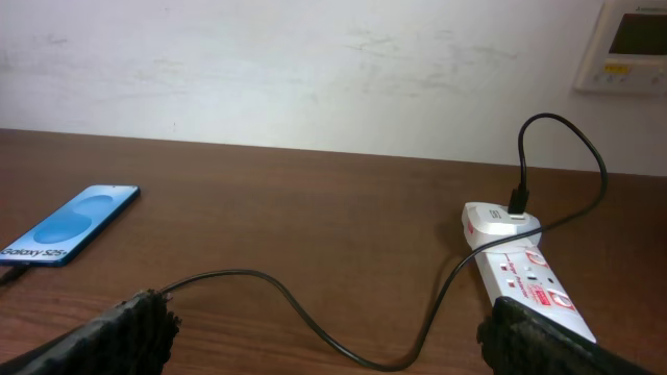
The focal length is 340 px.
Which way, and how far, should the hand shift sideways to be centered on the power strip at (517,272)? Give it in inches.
7.0 inches right
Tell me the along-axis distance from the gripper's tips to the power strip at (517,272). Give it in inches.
7.5 inches
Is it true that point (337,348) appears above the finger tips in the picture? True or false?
False
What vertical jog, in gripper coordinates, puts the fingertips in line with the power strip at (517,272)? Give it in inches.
5.5 inches down
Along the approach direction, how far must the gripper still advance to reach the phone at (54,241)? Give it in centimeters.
23.4 centimeters
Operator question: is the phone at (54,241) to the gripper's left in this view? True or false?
True
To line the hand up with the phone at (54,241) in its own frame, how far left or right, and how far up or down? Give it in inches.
11.9 inches left, 5.3 inches down
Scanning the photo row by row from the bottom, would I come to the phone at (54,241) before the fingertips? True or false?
False
